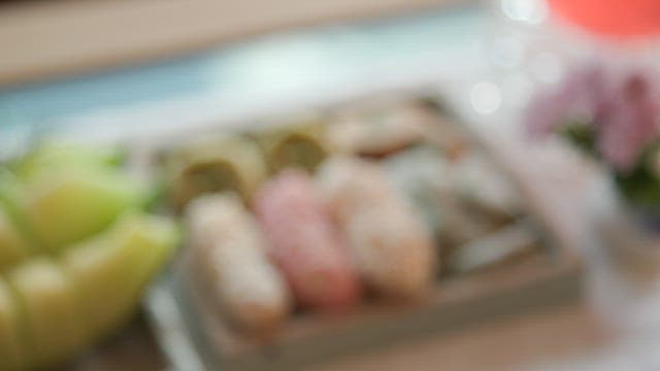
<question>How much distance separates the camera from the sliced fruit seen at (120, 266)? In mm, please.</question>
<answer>About 777 mm</answer>
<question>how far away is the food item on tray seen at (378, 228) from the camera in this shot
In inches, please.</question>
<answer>About 31.5 in</answer>
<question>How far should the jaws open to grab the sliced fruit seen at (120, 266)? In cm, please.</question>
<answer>About 2.9 cm</answer>
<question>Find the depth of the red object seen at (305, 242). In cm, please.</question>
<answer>About 79.6 cm</answer>
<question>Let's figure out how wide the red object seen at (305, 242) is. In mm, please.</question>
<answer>About 27 mm</answer>
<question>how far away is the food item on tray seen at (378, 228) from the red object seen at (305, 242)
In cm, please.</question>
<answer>About 3.1 cm</answer>
